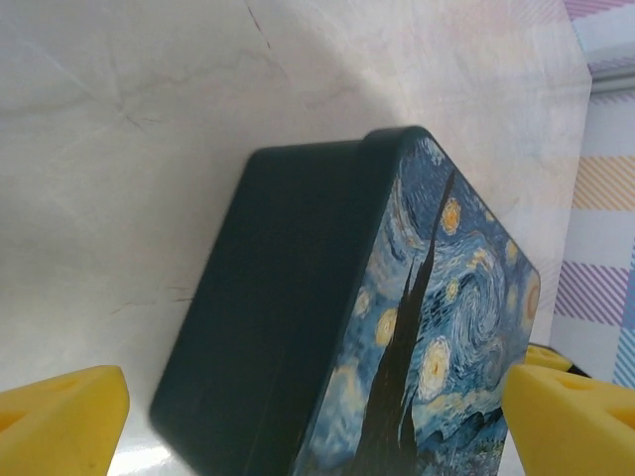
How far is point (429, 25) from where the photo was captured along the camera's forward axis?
9.87 inches

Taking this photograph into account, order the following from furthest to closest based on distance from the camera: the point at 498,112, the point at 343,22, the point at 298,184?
the point at 498,112
the point at 343,22
the point at 298,184

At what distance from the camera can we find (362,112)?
21.3cm

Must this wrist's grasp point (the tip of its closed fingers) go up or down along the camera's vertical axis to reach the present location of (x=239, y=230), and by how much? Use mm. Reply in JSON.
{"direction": "up", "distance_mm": 38}

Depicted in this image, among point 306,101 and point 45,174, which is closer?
point 45,174

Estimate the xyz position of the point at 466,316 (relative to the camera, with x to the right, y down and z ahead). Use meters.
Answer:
(0.061, 0.031, 0.154)

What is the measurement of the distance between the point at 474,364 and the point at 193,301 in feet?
0.40

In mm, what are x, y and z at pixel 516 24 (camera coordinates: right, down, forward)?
(189, -199, 356)

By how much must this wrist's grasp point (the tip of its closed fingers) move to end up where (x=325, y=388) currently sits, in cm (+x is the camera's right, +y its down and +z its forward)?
(0.3, 0.3, 0.6)

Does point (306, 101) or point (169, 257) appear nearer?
point (169, 257)

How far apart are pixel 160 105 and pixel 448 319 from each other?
0.422 feet

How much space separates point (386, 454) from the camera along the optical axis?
0.400 ft

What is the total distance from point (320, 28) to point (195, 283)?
0.431 ft

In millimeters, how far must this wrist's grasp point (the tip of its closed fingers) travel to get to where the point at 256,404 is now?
23

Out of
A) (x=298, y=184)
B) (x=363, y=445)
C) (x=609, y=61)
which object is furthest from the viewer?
(x=609, y=61)

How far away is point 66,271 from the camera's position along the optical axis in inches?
4.73

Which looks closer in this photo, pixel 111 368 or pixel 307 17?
pixel 111 368

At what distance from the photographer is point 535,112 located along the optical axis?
41.9cm

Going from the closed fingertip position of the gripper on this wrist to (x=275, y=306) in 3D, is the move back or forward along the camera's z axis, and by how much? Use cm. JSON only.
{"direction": "forward", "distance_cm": 2.4}

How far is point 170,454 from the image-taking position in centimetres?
15.3

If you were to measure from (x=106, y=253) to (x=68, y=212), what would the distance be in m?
0.02

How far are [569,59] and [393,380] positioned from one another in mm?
551

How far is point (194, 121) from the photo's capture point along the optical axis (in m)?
0.14

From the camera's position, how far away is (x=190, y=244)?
0.15 metres

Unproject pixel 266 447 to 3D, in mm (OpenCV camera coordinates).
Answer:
(-12, 53, 98)

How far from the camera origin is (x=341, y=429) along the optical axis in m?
0.10
